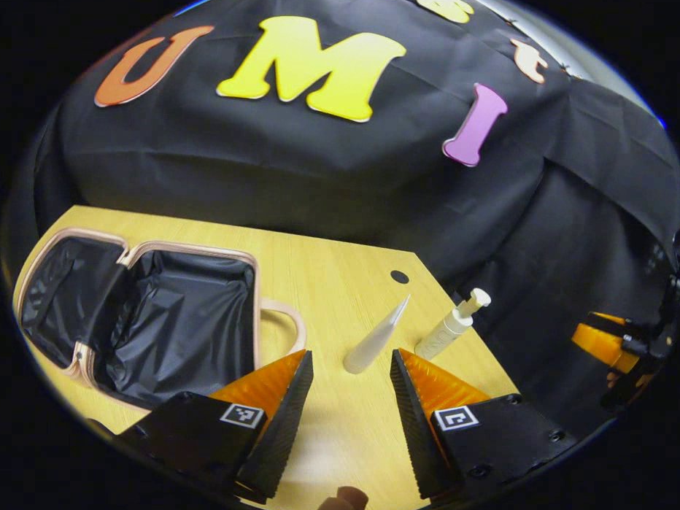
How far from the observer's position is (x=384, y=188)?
50.4 centimetres

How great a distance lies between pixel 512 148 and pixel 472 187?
0.681ft

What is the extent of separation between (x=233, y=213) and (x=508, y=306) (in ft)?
3.125

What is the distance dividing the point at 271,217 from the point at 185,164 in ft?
0.781

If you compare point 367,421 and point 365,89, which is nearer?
point 367,421

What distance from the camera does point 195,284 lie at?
0.339 m

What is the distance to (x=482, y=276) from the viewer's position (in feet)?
2.381

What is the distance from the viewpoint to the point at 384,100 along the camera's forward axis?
1.174ft

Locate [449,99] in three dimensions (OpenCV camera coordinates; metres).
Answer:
(0.234, -0.402, 0.364)

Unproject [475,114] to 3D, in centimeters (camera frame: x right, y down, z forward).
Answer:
(31.8, -39.5, 39.1)

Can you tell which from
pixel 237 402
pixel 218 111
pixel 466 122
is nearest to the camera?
pixel 237 402

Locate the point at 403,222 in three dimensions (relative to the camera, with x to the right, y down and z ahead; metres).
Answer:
(0.167, -0.098, 0.585)

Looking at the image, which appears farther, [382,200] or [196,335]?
[382,200]

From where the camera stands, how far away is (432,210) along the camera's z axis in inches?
22.67

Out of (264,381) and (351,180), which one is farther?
(351,180)

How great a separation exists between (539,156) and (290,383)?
0.914 meters

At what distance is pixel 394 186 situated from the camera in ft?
1.656

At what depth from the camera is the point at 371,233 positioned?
59.0 centimetres

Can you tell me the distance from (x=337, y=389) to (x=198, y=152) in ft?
1.715

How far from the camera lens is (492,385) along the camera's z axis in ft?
1.144

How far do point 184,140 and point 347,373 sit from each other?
554 millimetres

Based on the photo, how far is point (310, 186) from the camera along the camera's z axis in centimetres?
46.2

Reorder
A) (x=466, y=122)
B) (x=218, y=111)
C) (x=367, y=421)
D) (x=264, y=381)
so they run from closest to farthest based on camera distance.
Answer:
(x=264, y=381), (x=367, y=421), (x=218, y=111), (x=466, y=122)
